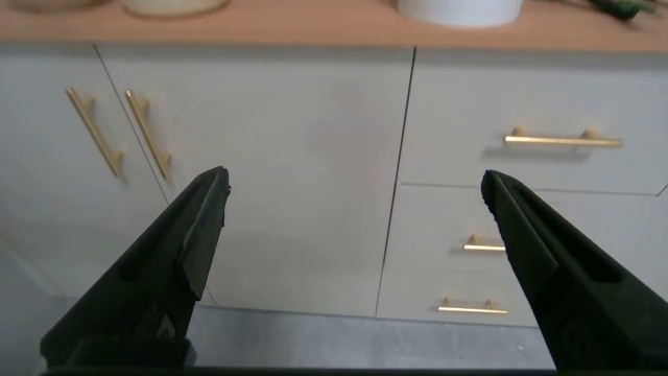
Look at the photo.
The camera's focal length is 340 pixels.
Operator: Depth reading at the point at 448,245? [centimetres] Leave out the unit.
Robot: 67.2
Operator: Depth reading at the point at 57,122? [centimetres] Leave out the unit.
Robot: 51.0
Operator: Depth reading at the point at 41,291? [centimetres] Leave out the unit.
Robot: 84.6
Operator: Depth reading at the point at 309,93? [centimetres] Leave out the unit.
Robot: 45.1
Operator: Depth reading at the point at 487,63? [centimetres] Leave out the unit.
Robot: 41.4
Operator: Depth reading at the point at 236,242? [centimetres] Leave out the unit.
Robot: 71.1
